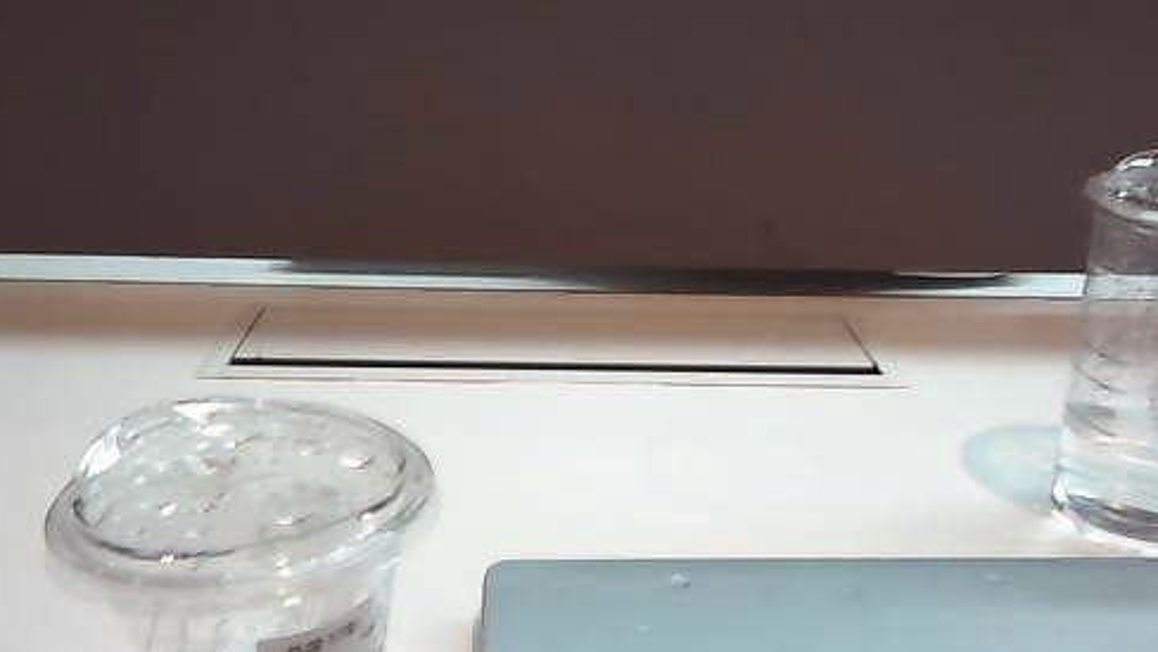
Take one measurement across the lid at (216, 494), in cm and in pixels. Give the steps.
Real size ≈ 8.9 cm
Edges: (60, 494), (428, 494)
Size in the image = 428 - 60 = 368 px
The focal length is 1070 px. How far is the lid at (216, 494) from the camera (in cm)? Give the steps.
Distance from the camera = focal length * real size / size in the image = 1070 * 8.9 / 368 = 25.9 cm
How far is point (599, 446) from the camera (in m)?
0.533
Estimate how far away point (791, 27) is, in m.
0.659
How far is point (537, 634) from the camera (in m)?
0.362
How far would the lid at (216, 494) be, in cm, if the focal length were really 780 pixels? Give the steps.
Distance from the camera = focal length * real size / size in the image = 780 * 8.9 / 368 = 18.9 cm
